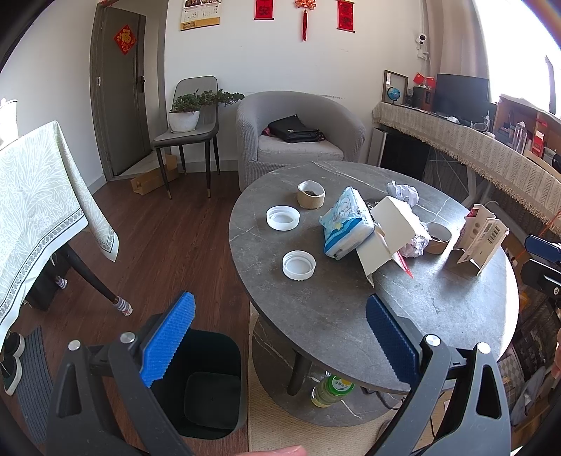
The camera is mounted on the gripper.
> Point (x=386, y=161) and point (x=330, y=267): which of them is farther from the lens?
The farther one is point (x=386, y=161).
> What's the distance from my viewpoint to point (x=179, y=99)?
About 104 cm.
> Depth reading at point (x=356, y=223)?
Estimated at 19 cm.
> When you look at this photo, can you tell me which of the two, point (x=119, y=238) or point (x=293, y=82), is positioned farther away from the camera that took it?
Looks like point (x=293, y=82).
